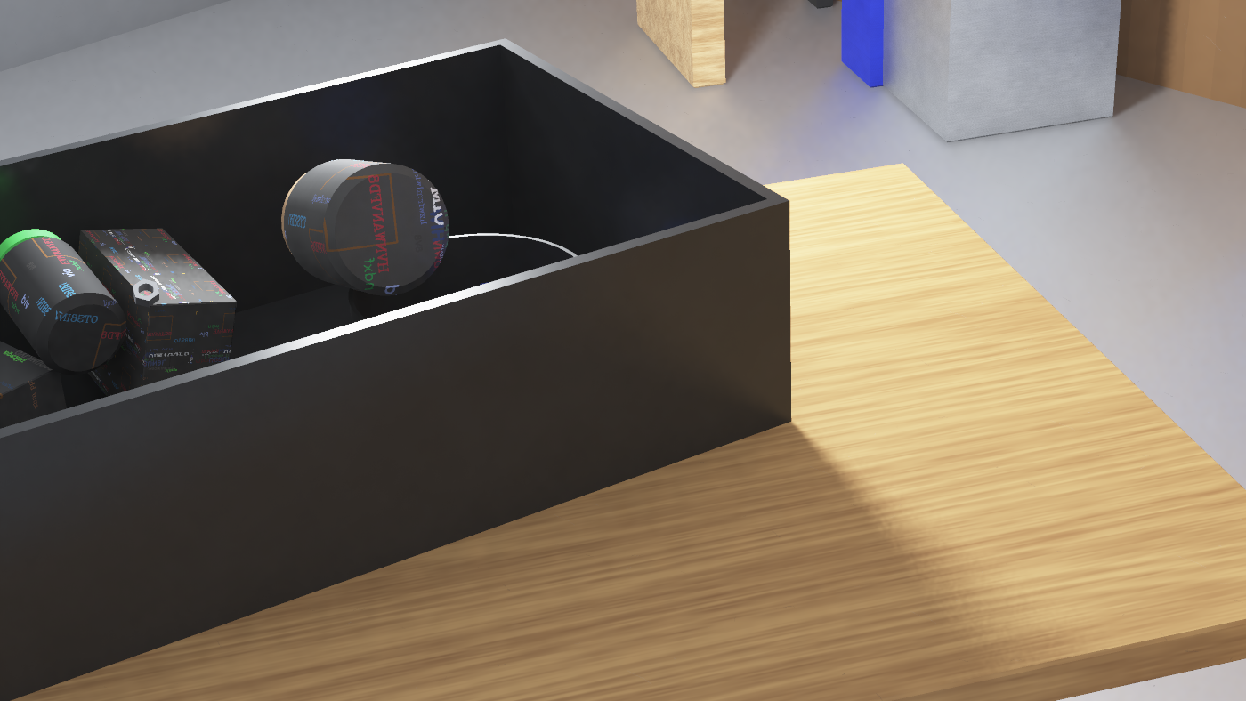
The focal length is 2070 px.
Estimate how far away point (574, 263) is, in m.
1.307
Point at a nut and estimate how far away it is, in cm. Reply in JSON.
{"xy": [145, 286], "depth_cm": 141.4}
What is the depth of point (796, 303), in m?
1.616
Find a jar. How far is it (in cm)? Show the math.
Position in the image: (59, 302)
Edge pixels: (19, 328), (92, 273)
Span in pixels = sqrt((92 - 19)^2 + (328 - 273)^2) = 91 px
True span ≈ 6.1 cm
Distance = focal length * true span / span in pixels = 2070 * 6.1 / 91 = 138.8 cm
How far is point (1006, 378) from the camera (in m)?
1.497
